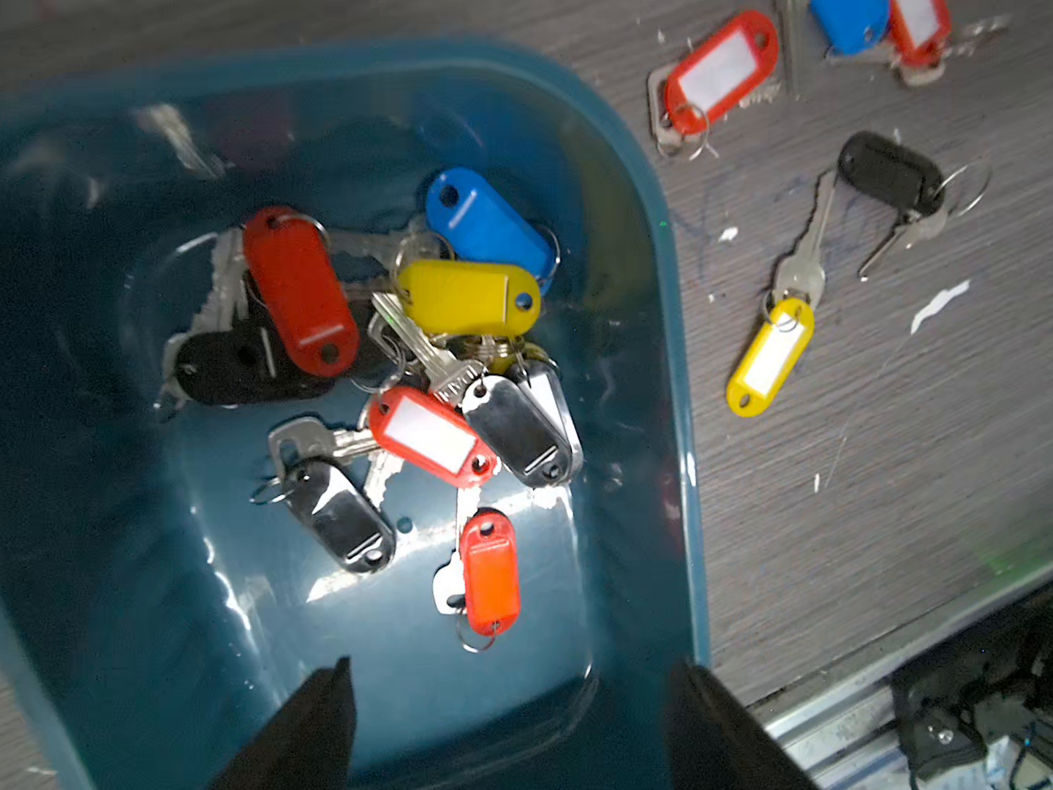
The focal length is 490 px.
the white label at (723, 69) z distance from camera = 17.4 cm
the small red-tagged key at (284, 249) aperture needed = 2.2 cm
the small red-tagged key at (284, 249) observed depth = 14.4 cm
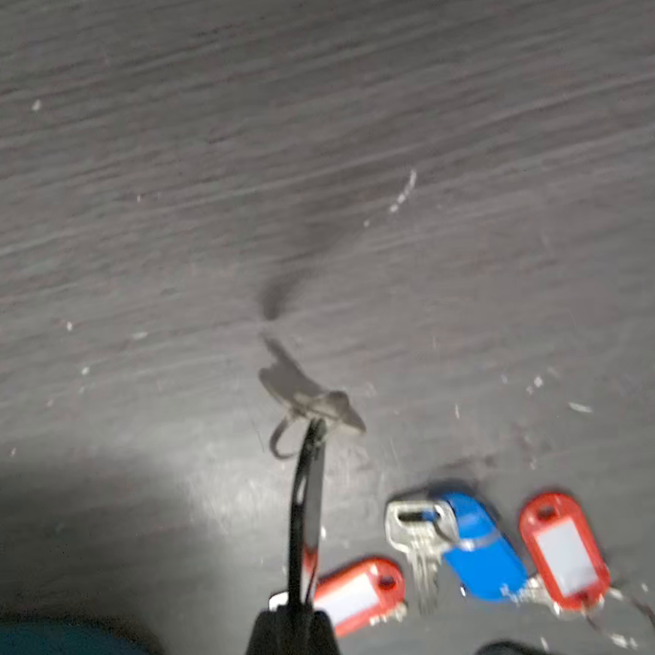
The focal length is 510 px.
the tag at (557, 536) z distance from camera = 17.9 cm
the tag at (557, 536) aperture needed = 2.2 cm
